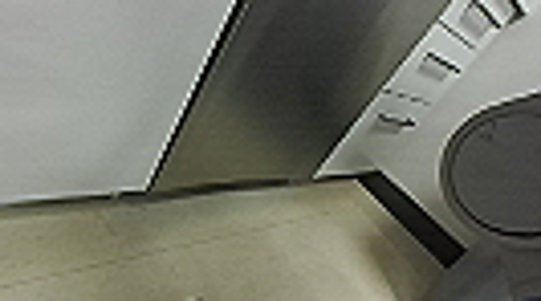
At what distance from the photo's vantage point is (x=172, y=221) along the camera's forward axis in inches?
36.35

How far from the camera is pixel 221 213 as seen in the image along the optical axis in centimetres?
104.7

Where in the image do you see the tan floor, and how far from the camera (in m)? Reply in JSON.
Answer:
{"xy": [168, 262], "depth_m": 0.822}

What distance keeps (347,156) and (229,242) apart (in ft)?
1.99

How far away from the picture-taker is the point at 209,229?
97.0cm

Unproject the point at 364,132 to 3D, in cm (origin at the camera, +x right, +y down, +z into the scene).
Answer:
(32.5, -6.3, 130.8)

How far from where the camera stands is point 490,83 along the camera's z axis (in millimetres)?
1430

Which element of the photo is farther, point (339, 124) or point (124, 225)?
point (339, 124)

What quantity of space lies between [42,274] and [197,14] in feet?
1.78

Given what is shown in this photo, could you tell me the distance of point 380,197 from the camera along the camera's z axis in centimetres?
171.6

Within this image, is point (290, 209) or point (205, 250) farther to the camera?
point (290, 209)

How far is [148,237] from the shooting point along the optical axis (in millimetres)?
844

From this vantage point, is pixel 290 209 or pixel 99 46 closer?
pixel 99 46

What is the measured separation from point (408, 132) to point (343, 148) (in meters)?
0.45

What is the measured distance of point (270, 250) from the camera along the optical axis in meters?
1.03

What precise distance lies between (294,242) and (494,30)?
1.04 meters

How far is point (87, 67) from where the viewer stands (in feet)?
1.77

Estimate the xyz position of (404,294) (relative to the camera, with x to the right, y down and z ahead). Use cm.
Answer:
(43.0, 46.6, 119.8)

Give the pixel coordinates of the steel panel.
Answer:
[323,79]
